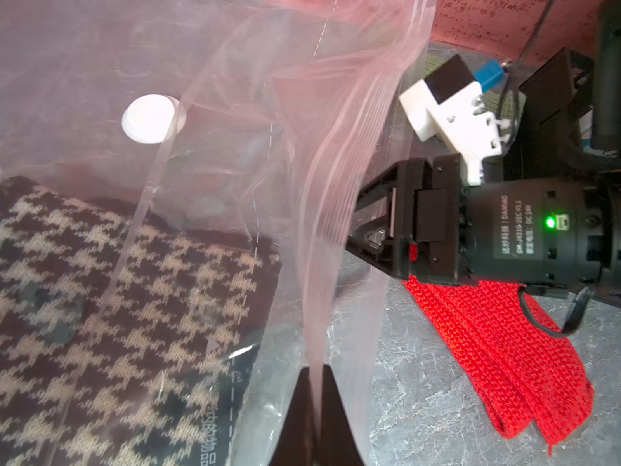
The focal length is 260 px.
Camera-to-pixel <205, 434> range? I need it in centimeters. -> roughly 19.7 cm
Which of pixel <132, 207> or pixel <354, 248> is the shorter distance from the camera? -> pixel <354, 248>
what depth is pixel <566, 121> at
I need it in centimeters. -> roughly 28.6 cm
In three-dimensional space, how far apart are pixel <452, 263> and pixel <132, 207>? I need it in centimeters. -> roughly 26.4 cm
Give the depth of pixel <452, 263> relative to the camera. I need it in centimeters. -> roughly 13.3 cm
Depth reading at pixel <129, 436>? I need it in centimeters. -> roughly 19.0 cm
